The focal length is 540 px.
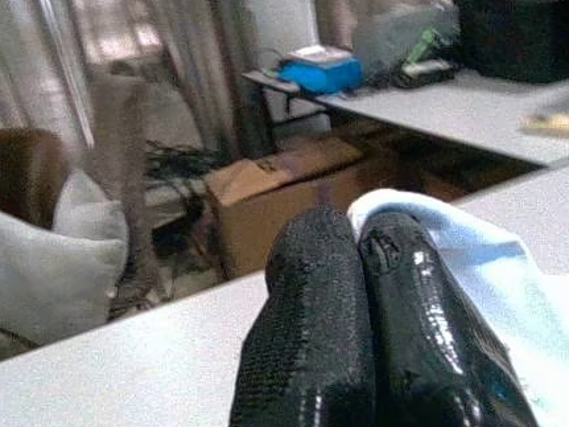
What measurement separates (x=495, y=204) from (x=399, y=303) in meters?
0.65

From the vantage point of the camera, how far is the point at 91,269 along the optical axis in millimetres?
1103

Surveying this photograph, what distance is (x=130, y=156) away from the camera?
1256 mm

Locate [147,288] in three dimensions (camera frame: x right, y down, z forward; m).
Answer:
(-0.315, 0.173, 1.268)

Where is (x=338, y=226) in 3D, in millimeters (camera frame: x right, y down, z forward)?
(8, 2, 83)

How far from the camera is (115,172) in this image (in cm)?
130.6

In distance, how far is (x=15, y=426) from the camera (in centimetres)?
47.9

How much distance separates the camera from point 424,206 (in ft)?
0.34

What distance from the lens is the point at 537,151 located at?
79.4 centimetres

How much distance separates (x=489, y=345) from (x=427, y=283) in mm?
10

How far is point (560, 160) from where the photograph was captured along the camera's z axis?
751 millimetres

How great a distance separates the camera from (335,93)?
142.2 cm

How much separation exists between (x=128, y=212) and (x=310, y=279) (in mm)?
1227

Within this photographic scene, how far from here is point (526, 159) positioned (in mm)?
781

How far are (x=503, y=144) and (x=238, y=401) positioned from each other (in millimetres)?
865

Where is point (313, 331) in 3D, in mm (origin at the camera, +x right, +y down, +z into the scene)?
(3, 13, 62)

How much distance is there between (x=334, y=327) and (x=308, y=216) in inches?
1.11

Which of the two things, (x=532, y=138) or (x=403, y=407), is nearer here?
(x=403, y=407)
